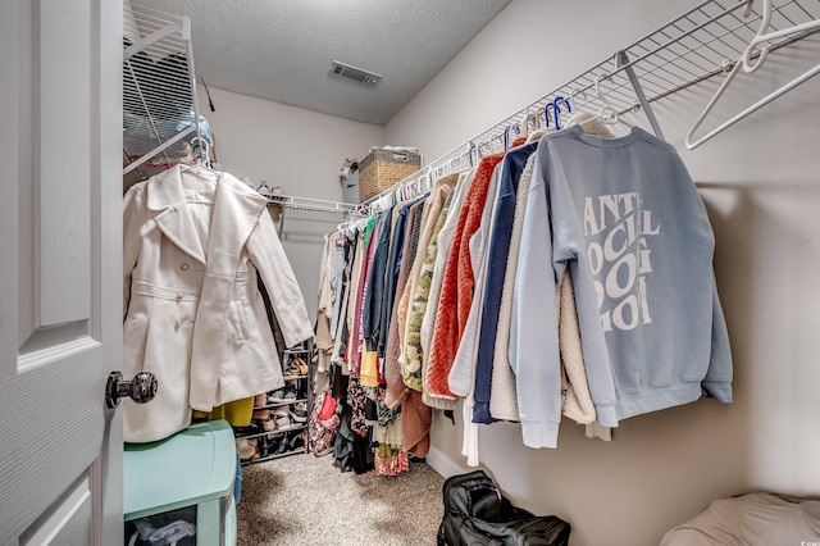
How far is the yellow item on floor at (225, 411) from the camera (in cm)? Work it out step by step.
Opposite edges: (193, 419), (254, 405)
Physical size: about 26.2 cm
Size in the image = sqrt((254 - 193)^2 + (419 - 405)^2) = 63 px
Focal length: about 330 px
Depth = focal length * physical size / size in the image = 330 * 26.2 / 63 = 137.2 cm
